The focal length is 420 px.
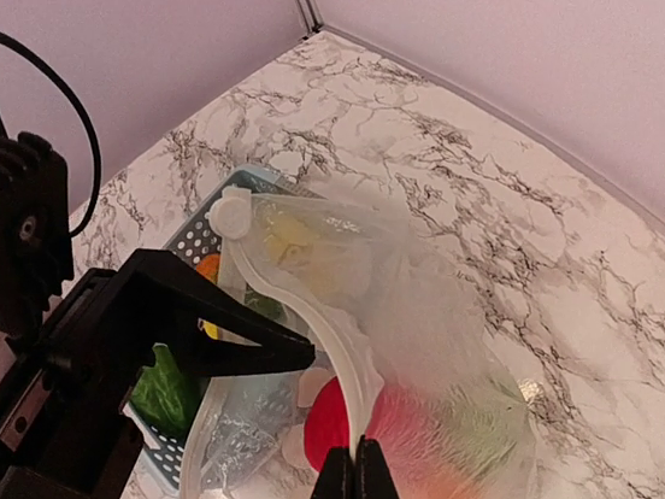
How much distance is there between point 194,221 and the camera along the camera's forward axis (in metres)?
0.44

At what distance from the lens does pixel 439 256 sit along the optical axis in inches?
16.68

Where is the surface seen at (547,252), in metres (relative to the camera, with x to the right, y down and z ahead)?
(0.222, 0.003, 0.390)

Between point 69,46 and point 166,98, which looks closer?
point 69,46

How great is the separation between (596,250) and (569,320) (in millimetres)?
87

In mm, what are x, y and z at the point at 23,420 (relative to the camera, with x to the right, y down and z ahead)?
(-107, 58, 107)

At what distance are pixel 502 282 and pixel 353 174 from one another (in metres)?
0.23

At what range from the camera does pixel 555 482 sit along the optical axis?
280 millimetres

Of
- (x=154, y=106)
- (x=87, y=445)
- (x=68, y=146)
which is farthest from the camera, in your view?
(x=154, y=106)

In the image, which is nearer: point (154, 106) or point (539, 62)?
point (539, 62)

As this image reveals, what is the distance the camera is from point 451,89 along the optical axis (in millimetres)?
556

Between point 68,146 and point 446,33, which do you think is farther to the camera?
point 68,146

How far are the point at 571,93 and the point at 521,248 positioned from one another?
0.633 feet

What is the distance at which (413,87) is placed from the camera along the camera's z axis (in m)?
0.58

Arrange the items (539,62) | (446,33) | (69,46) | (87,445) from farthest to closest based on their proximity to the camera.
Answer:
(69,46) > (446,33) > (539,62) > (87,445)

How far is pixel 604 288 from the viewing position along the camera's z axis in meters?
0.35

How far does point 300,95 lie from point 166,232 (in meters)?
0.30

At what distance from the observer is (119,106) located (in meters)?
0.68

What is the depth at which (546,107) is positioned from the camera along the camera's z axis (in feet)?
1.47

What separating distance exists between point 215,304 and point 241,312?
0.037 feet

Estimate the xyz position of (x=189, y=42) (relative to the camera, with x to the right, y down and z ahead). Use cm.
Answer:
(-27.1, -38.9, 68.7)

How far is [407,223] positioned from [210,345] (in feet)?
1.03

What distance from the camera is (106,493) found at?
13.1cm
